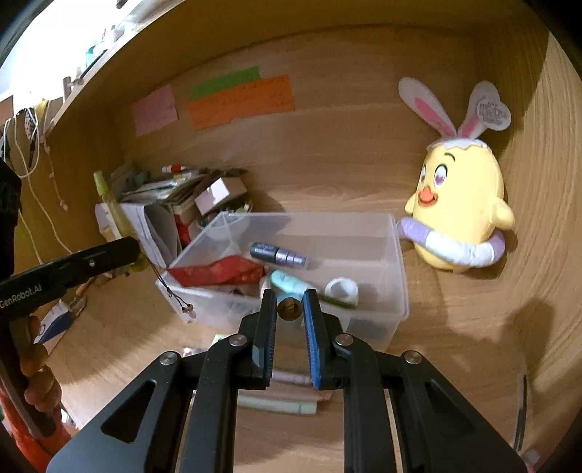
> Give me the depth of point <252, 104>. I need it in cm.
33cm
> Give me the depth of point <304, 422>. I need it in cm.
15cm
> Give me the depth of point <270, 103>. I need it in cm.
32cm
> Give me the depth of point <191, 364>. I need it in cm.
7cm
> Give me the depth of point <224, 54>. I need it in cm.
28cm
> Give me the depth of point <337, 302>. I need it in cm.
21cm
